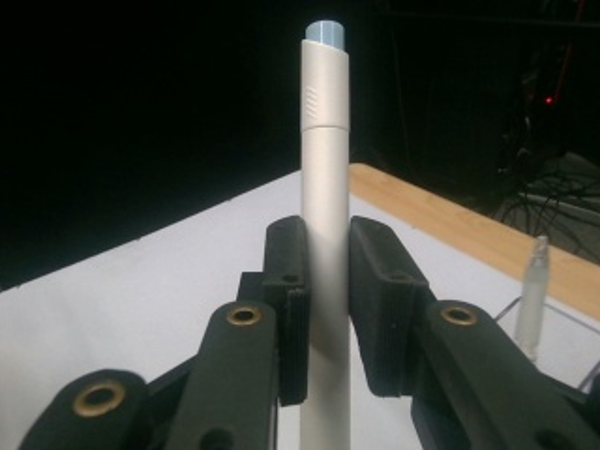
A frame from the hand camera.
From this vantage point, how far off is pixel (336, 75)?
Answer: Approximately 91 millimetres
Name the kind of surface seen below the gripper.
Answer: a white tabletop
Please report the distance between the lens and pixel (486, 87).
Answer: Approximately 1477 millimetres
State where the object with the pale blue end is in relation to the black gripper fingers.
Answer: It is upright between the two black gripper fingers.
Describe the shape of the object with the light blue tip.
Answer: long, slim cylinder
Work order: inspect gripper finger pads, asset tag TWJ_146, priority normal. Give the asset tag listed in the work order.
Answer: TWJ_146
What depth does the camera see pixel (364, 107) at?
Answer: Approximately 1424 millimetres
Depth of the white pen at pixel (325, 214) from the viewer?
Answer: Approximately 88 millimetres
